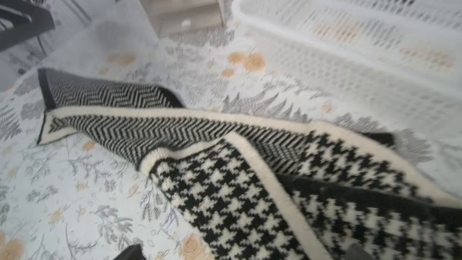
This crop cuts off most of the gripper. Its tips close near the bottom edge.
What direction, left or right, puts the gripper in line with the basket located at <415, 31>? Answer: Right, judging by the image.
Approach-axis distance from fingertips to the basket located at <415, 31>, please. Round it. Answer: The basket located at <415, 31> is 33 centimetres ahead.
